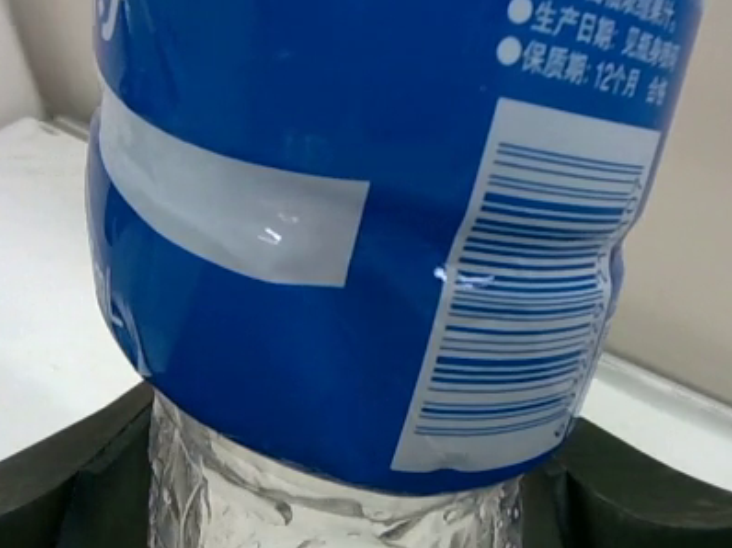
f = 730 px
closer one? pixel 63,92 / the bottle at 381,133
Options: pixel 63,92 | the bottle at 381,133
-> the bottle at 381,133
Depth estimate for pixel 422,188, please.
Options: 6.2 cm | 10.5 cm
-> 6.2 cm
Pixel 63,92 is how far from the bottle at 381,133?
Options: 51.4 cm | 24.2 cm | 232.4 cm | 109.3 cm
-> 109.3 cm
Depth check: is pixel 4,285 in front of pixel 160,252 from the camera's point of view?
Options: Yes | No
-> No
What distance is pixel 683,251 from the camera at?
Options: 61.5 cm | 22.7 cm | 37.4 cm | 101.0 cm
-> 61.5 cm
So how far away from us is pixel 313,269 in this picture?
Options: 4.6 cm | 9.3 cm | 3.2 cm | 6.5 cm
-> 6.5 cm
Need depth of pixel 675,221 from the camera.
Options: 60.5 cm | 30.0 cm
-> 60.5 cm
